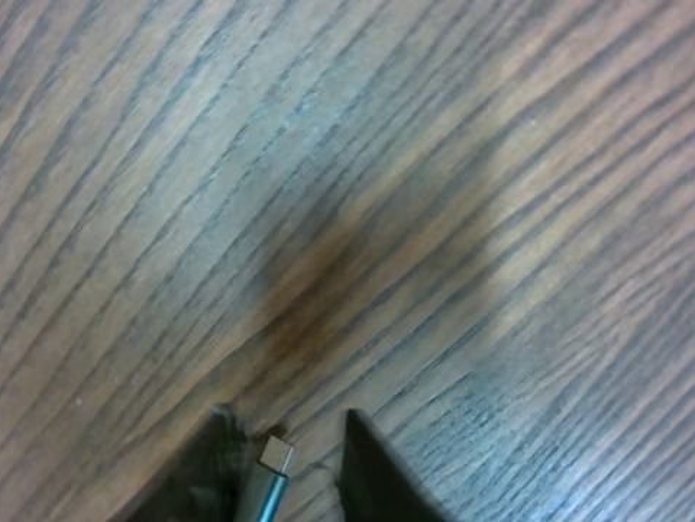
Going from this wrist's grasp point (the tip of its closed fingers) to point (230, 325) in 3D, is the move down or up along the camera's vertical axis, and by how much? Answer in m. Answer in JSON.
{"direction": "up", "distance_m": 0.018}

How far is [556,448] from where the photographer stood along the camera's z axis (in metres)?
0.128

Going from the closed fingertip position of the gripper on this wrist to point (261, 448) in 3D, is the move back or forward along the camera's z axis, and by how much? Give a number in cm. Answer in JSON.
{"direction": "forward", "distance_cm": 2.9}

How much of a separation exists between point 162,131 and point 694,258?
0.135 metres

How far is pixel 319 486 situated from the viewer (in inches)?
4.95

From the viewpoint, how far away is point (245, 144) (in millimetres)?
115

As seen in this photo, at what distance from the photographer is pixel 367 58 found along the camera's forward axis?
0.115m

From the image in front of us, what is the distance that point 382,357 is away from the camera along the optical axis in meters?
0.123

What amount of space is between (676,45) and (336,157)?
0.274 feet

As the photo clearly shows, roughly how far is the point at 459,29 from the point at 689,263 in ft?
0.263

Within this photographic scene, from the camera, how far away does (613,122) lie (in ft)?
0.390

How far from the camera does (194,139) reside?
0.114m

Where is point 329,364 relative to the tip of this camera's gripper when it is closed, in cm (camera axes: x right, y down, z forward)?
(0.5, -0.8, 2.8)

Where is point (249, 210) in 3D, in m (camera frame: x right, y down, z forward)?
(-0.025, -0.013, 0.117)

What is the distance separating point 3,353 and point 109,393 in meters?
0.031

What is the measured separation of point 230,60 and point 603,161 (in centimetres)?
9.4

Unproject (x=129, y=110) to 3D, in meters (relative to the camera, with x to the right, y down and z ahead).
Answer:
(-0.055, -0.038, 0.113)

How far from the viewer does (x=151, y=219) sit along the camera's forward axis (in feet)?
0.380

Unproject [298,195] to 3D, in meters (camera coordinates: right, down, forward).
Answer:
(-0.012, -0.017, 0.117)

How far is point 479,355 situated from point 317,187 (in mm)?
59

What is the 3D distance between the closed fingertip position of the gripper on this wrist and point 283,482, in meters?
0.039

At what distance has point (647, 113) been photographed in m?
0.119
